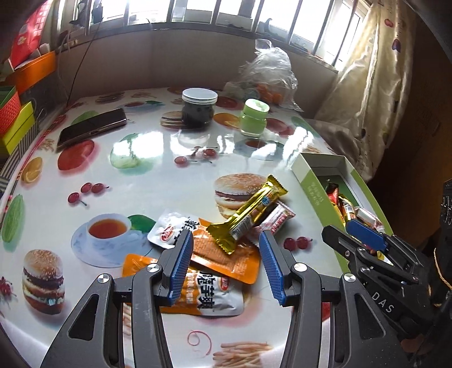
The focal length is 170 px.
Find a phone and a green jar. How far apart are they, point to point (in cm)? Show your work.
Phone: at (92, 127), depth ≈ 25.5 cm
Green jar: at (253, 117), depth ≈ 30.2 cm
Gap in the image plane ≈ 31.8 cm
Depth gap = 30.2 − 25.5 = 4.7 cm
Straight-line distance = √(gap in the image plane² + depth gap²) = √(31.8² + 4.7²) = 32.1 cm
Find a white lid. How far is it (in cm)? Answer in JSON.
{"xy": [199, 94], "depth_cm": 29.4}
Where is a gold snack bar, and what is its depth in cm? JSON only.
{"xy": [254, 209], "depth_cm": 19.3}
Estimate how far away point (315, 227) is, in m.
0.222
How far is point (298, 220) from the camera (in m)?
0.225
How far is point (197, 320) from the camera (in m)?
0.129
